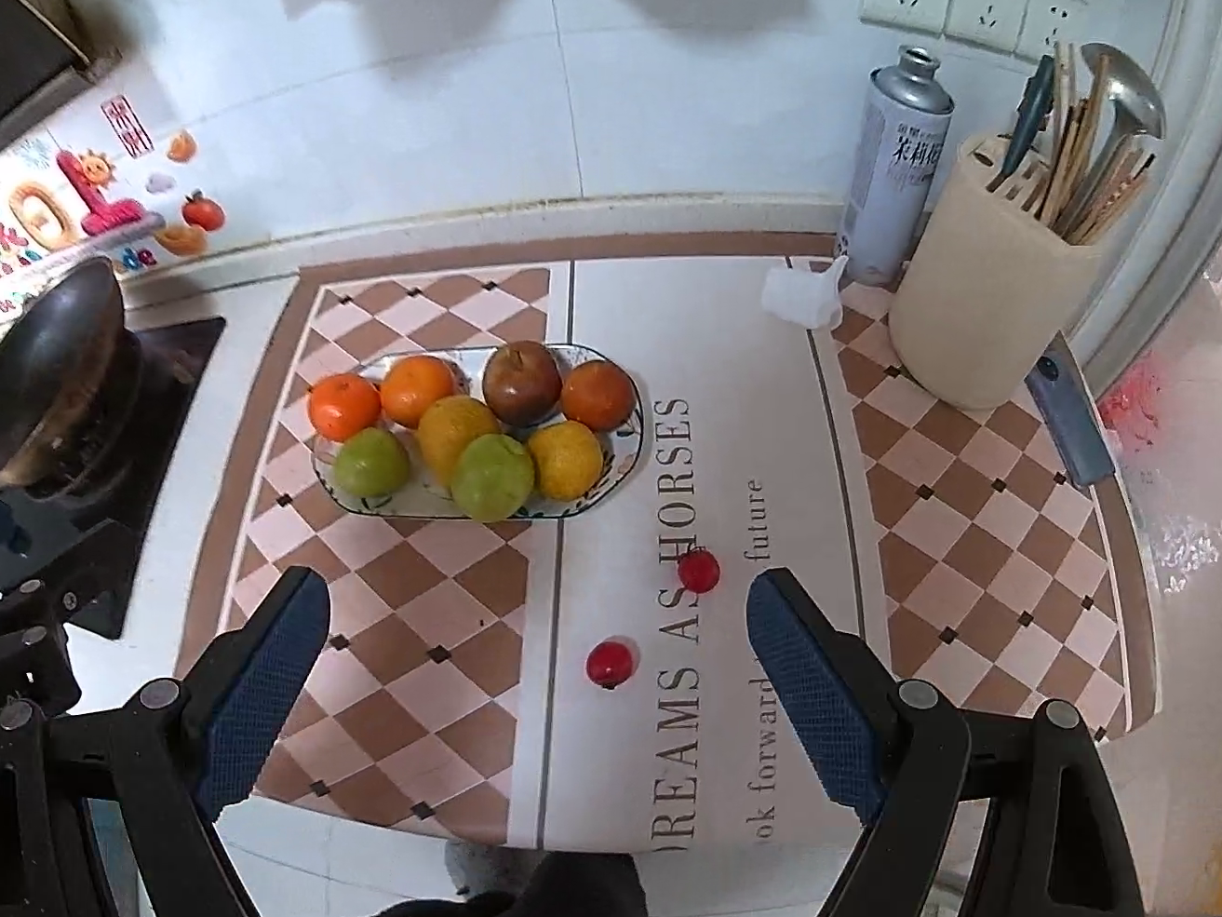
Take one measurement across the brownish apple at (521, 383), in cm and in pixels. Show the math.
Actual span ≈ 6.1 cm
Edges: (484, 397), (559, 370)
Apparent span = sqrt((559 - 484)^2 + (397 - 370)^2) = 80 px
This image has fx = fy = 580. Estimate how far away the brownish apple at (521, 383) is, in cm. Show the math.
Depth = focal length * actual span / apparent span = 580 * 6.1 / 80 = 44.2 cm
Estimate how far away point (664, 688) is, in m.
0.36
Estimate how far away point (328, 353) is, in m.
0.57
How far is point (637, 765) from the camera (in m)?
0.33
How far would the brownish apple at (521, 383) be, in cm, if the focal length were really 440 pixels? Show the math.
Depth = focal length * actual span / apparent span = 440 * 6.1 / 80 = 33.5 cm
